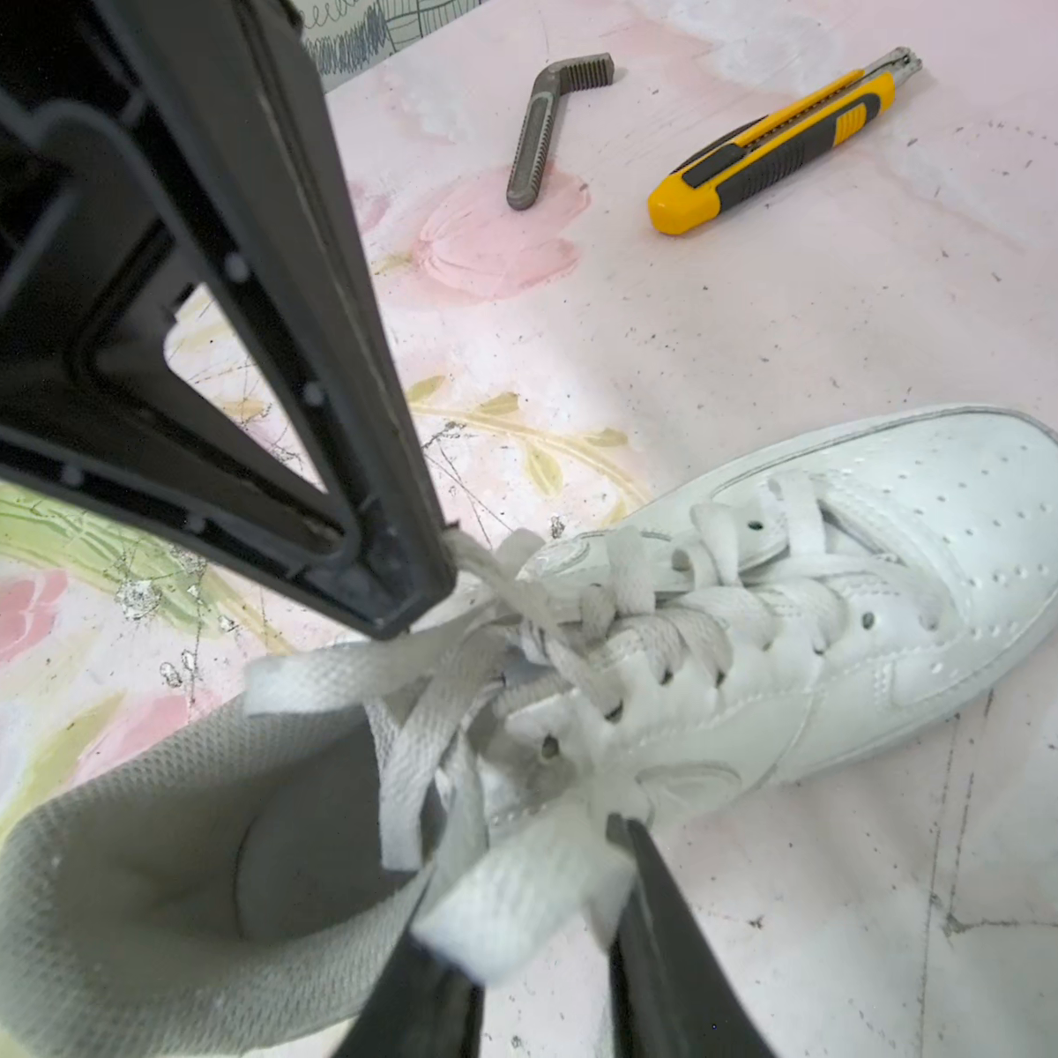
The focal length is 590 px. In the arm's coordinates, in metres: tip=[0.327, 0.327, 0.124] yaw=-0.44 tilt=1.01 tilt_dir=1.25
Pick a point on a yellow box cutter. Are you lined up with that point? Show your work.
Yellow box cutter: at (773, 145)
Going straight down, the gripper lands at: (605, 875)
Offset right in the image ≈ 0.099 m
Offset up in the image ≈ 0.294 m
Image right, in the arm's axes = (cos(yaw), sin(yaw)) = (cos(-0.44), sin(-0.44)) = (0.905, -0.426)
Image up, in the arm's axes = (-sin(yaw), cos(yaw)) = (0.426, 0.905)
Move = offset right * image right + offset up * image up = 0.099 * (0.905, -0.426) + 0.294 * (0.426, 0.905) = (0.215, 0.224) m
New position = tip + move = (0.327, 0.327) + (0.215, 0.224) = (0.542, 0.551) m
Distance to move = sqrt(0.215^2 + 0.224^2) = 0.310 m
Lined up (within 0.02 m)? 0.310 >= 0.02, so no
